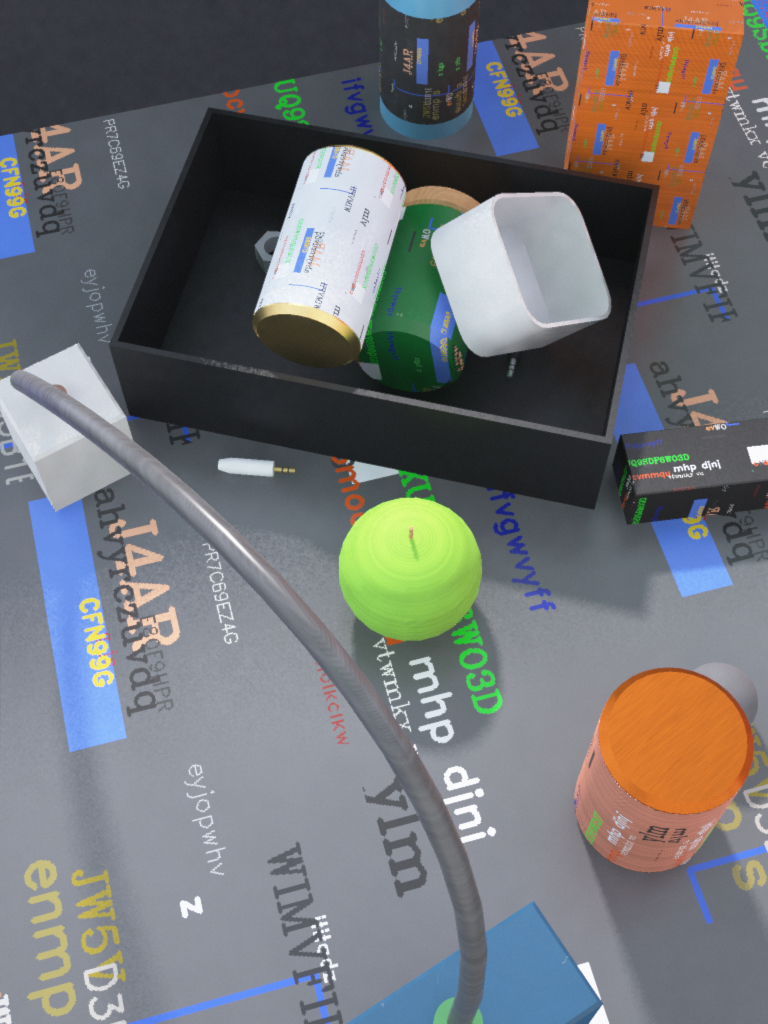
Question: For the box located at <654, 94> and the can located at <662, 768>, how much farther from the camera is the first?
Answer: Roughly 20.5 cm.

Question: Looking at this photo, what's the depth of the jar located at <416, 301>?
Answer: Roughly 83.2 cm.

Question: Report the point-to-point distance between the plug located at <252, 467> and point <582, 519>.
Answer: Roughly 20.5 cm.

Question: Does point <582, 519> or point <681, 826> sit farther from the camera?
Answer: Point <582, 519>.

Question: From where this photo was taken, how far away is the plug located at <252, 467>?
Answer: Roughly 85.3 cm.

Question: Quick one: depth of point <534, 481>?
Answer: Roughly 83.6 cm.

